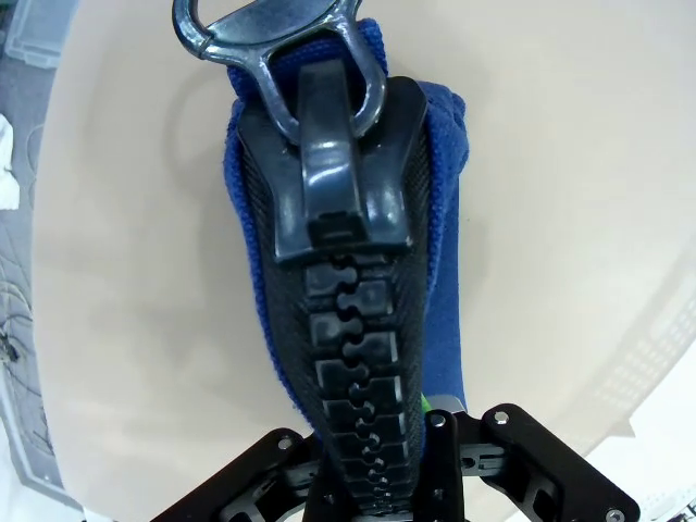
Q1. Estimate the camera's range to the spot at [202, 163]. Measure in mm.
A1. 135 millimeters.

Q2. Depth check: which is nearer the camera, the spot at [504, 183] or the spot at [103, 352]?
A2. The spot at [504, 183].

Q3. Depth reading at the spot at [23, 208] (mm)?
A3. 925 millimeters.

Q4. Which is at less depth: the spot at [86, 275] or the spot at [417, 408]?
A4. The spot at [417, 408].

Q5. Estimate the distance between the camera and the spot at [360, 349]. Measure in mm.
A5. 62 millimeters.

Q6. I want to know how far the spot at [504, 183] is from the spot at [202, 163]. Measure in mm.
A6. 119 millimeters.

